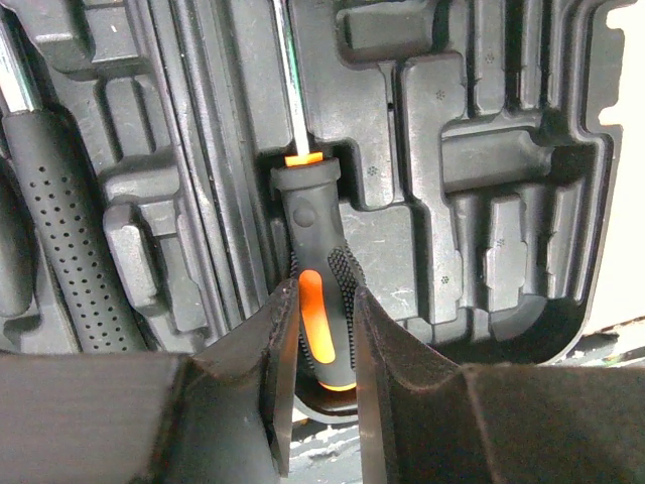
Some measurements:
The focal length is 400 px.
- Determine how far the end effector tips are from the screwdriver at pixel (330, 276).
- 0.6 inches.
